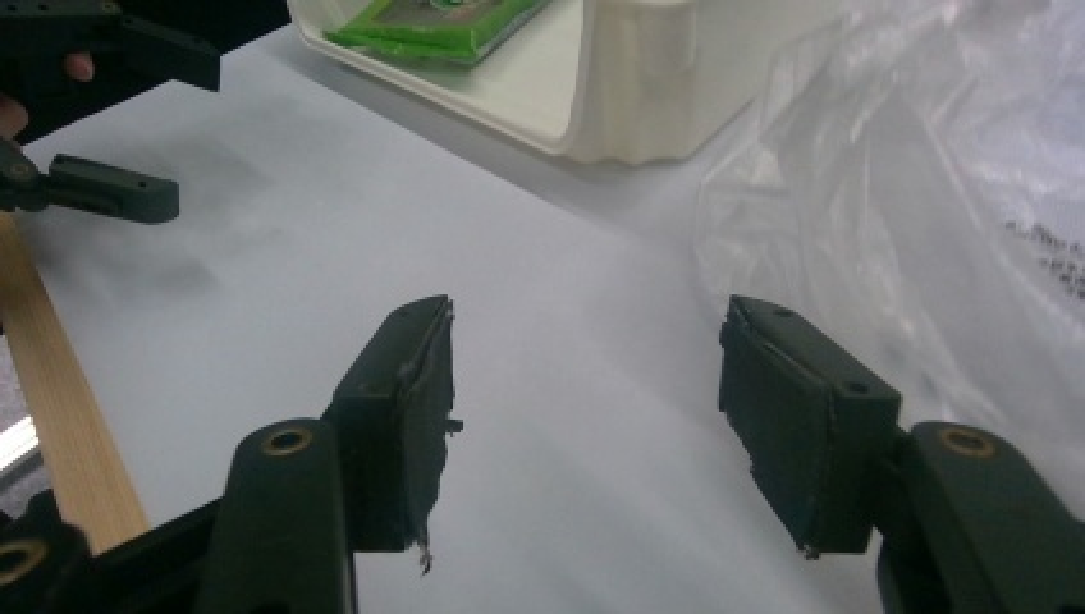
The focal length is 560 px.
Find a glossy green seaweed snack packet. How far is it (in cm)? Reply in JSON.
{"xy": [454, 31], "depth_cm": 30.4}
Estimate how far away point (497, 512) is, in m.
0.167
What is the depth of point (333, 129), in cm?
30.7
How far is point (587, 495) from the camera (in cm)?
16.7
